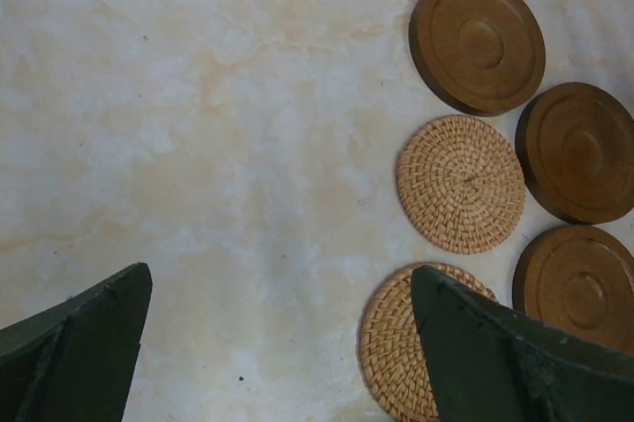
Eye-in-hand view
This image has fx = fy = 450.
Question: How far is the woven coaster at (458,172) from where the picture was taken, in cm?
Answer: ~30.9 cm.

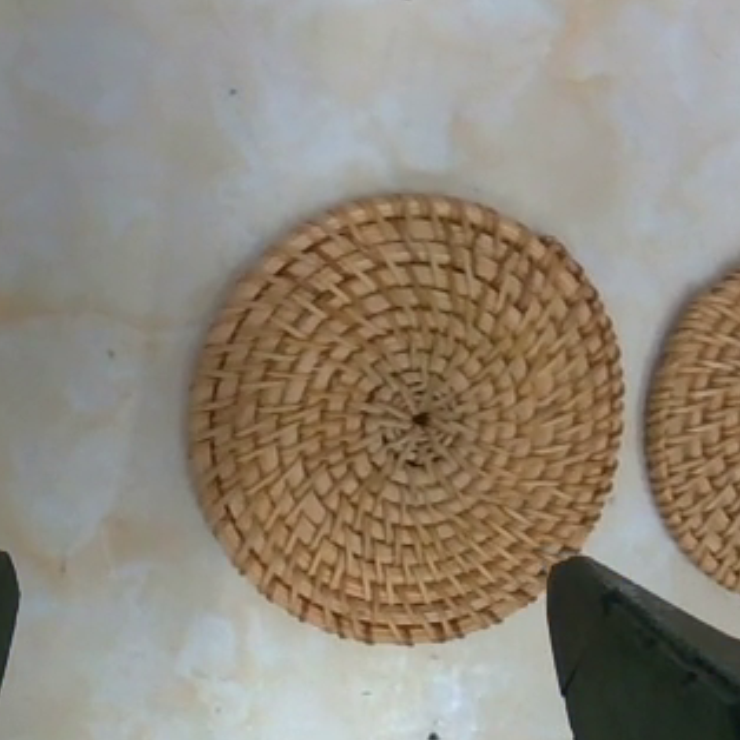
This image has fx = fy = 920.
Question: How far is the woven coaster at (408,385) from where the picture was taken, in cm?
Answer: ~21.5 cm.

